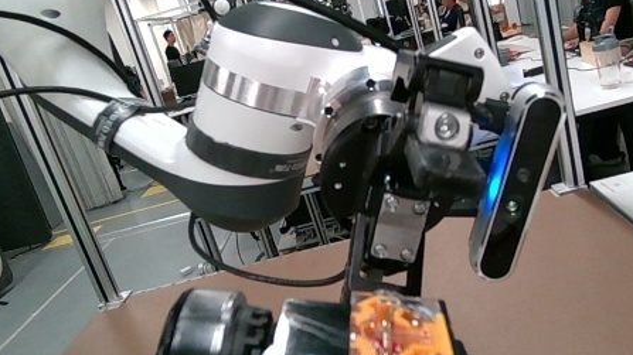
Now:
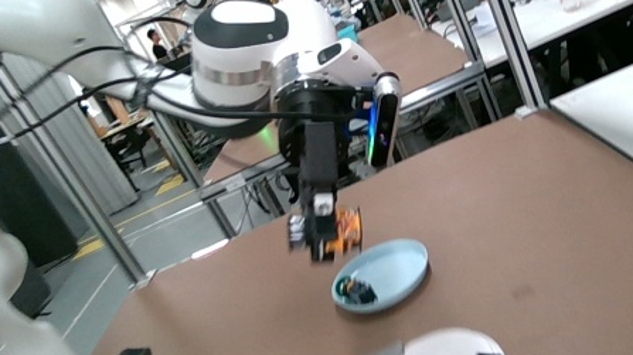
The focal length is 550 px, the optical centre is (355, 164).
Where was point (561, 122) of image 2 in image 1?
[605, 209]
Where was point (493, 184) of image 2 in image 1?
[527, 267]
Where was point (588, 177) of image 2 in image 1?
out of view
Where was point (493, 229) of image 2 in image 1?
[528, 324]
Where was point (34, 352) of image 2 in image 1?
out of view
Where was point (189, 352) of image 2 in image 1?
out of view
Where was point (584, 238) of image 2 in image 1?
out of view
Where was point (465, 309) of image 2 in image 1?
out of view
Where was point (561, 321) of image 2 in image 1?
out of view
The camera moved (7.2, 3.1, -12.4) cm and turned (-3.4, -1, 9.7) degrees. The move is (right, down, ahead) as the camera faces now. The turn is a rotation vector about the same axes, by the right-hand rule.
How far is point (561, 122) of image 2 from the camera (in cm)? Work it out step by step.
Same point in image 1: (605, 209)
Lens distortion: small
Without the rotation = (605, 209) rotated by (3.4, 1, -9.7) degrees = (618, 133)
Shift in x = 618 - 561 = 57 px
Pixels from centre = 618 - 355 = 263 px
Depth = (focal length * move right - pixels from centre * move ahead) / shift = (550 * 7.2 - 263 * (-12.4)) / 57 = (3960 - (-3261.2)) / 57 = 7221.2 / 57 = 126.7 cm
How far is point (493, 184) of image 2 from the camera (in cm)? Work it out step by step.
Same point in image 1: (527, 267)
Lens distortion: small
Without the rotation = (527, 267) rotated by (3.4, 1, -9.7) degrees = (548, 203)
Shift in x = 548 - 493 = 55 px
Pixels from centre = 548 - 355 = 193 px
Depth = (focal length * move right - pixels from centre * move ahead) / shift = (550 * 7.2 - 193 * (-12.4)) / 55 = (3960 - (-2393.2)) / 55 = 6353.2 / 55 = 115.5 cm
